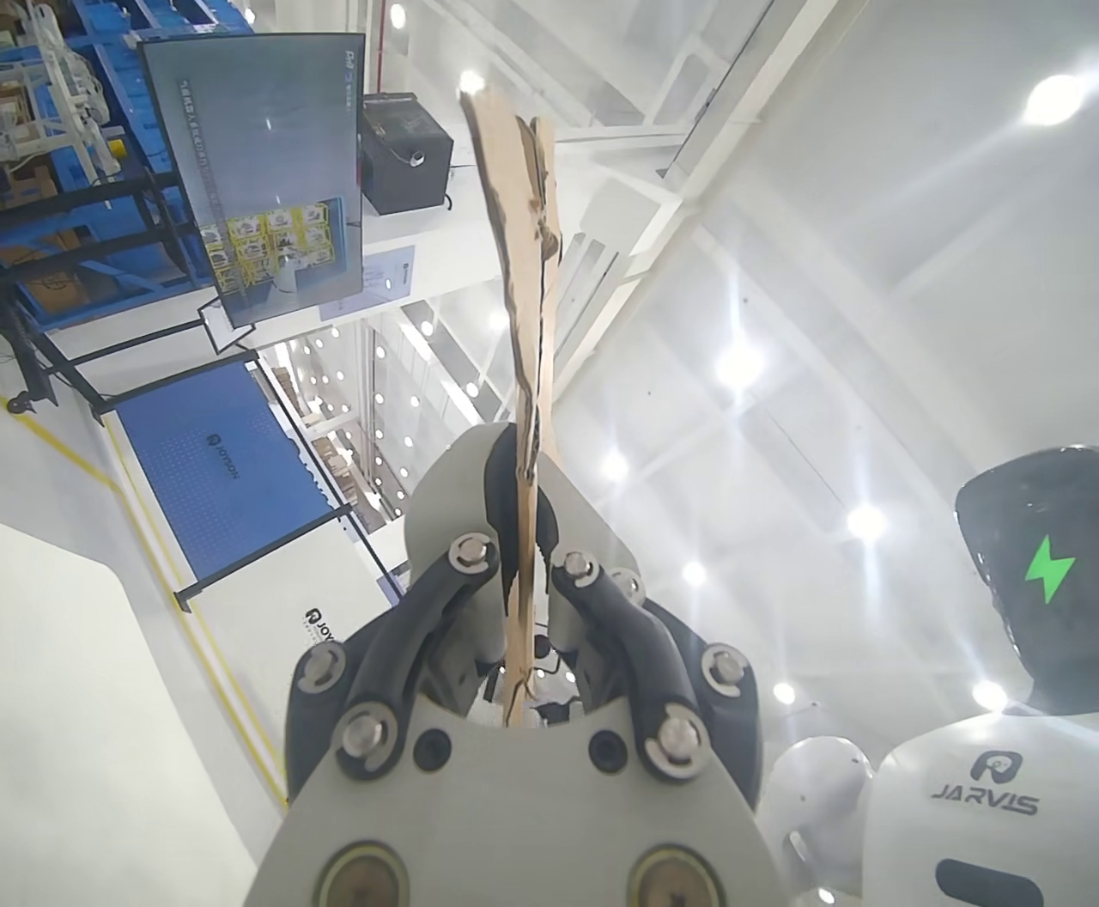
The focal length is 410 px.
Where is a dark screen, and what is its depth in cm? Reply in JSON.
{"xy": [259, 171], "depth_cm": 169.7}
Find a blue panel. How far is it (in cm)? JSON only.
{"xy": [222, 465], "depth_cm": 281.4}
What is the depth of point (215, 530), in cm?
266.1
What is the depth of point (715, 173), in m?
3.957
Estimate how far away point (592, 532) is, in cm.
9.9
